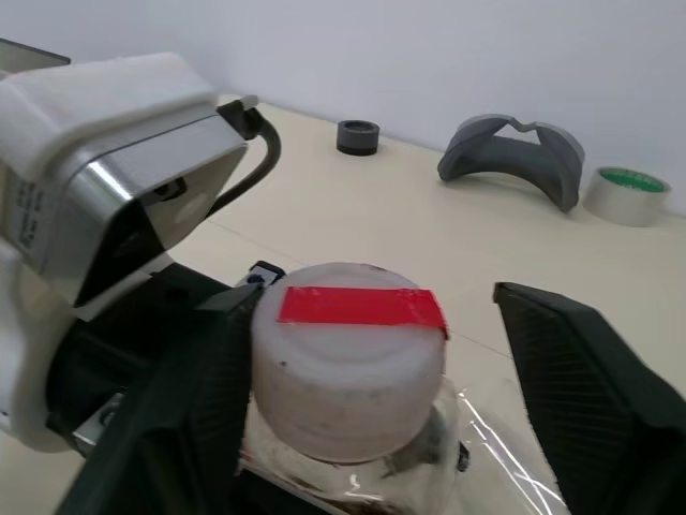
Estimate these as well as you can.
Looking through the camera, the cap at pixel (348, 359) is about 8.0cm away.
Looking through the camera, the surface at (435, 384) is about 8.9cm away.
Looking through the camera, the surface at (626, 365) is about 6.5cm away.
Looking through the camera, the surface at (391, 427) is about 8.9cm away.
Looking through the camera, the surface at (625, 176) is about 53.0cm away.
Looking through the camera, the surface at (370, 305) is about 9.0cm away.
